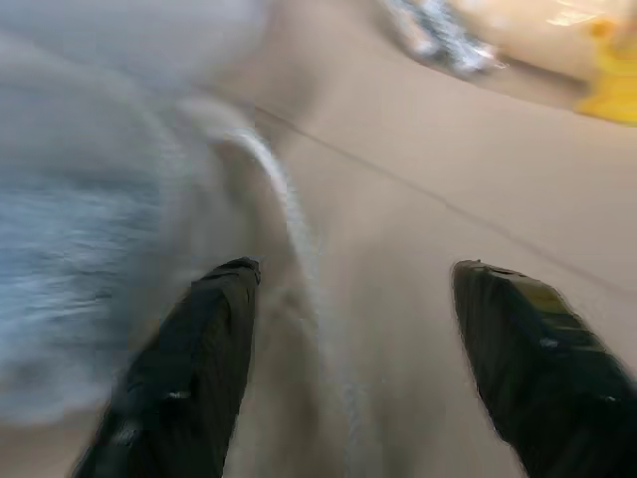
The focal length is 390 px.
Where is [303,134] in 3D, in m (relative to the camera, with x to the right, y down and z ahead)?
(-0.005, -0.048, 0.182)

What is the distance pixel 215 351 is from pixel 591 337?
0.063 metres

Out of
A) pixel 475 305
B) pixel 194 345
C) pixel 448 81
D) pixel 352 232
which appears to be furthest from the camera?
pixel 448 81

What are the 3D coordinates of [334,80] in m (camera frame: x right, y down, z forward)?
(0.011, -0.085, 0.210)

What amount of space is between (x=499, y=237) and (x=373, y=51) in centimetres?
14.0

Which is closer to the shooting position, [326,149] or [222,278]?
[222,278]

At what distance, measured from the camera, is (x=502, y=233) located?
15.0cm

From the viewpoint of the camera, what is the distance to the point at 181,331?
2.58 inches

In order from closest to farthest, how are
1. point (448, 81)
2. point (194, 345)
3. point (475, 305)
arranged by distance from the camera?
1. point (194, 345)
2. point (475, 305)
3. point (448, 81)

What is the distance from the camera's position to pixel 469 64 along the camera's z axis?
20.9 centimetres

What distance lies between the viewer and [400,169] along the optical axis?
0.172 metres

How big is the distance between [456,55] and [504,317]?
18.2cm

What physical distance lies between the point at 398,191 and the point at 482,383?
0.096 m

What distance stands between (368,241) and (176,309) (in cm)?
8.4

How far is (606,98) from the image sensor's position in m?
0.194

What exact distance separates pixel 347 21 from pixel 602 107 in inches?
6.04

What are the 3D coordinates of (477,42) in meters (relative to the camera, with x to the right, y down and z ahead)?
(0.087, -0.105, 0.207)

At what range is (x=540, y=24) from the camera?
190 millimetres

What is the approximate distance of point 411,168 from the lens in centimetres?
17.2

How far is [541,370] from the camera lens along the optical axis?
6.2cm

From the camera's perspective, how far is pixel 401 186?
0.541 feet

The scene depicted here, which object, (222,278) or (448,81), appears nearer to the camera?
(222,278)

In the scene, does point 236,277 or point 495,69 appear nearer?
point 236,277
